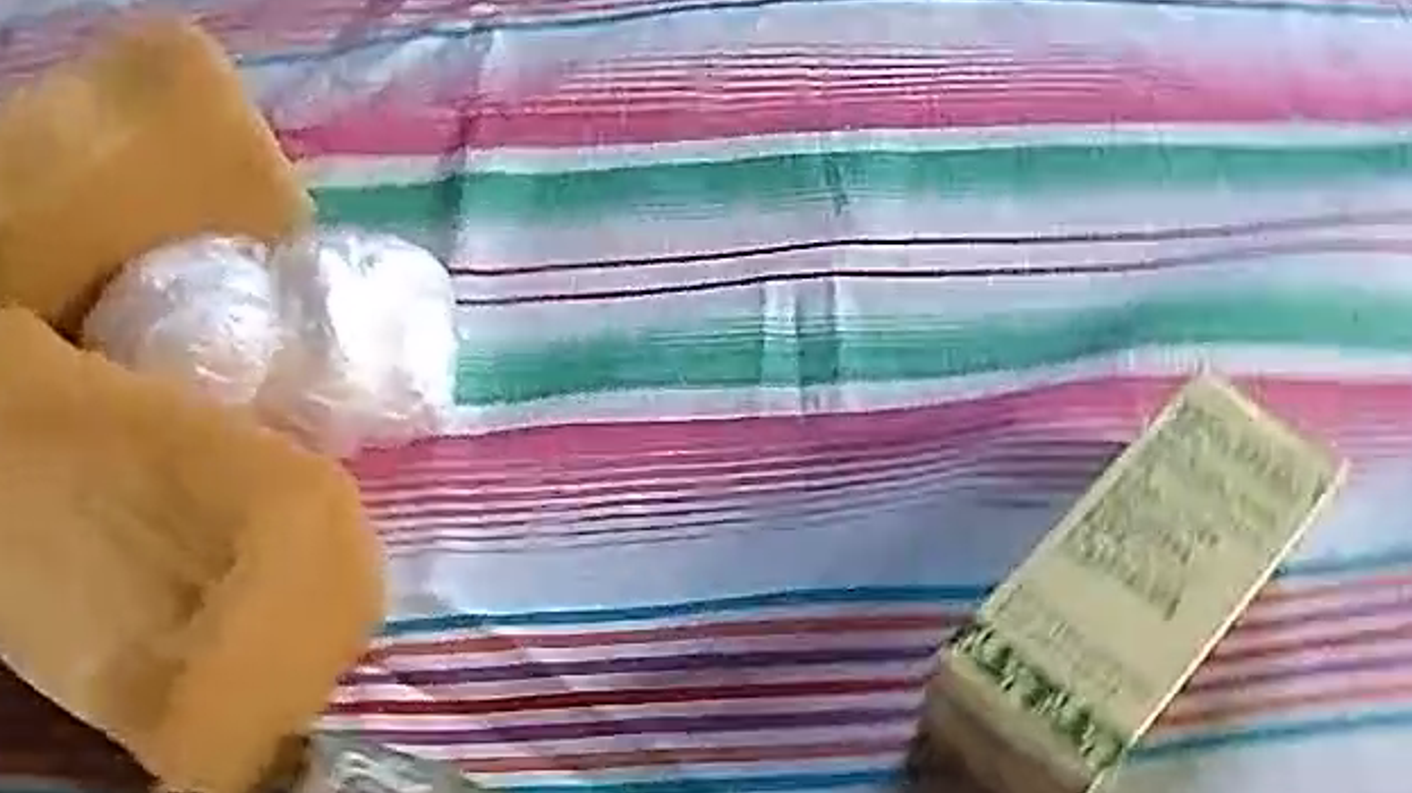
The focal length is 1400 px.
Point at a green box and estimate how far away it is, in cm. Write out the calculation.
Pixel: (1132, 601)
Edge pixels: (1041, 540), (1198, 669)
Span in the image = √((1198 - 1041)² + (669 - 540)²) = 203 px
Real span ≈ 3.1 cm
Depth = focal length × real span / span in the image = 1400 × 3.1 / 203 = 21.4 cm
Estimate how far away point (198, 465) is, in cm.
20.0
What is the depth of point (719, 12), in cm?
30.7
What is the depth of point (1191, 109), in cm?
30.0
